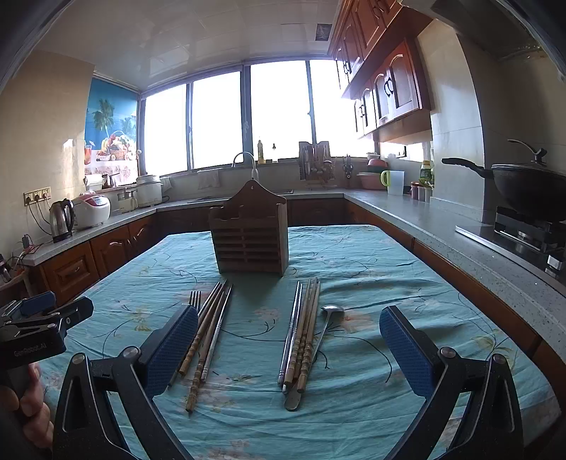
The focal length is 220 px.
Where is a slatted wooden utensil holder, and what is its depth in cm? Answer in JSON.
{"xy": [248, 229], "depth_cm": 40.5}
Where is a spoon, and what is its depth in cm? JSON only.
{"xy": [293, 398], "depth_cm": 16.4}
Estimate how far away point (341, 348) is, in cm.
22.3
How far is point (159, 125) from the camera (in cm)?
194.4
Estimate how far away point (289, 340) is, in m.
0.247
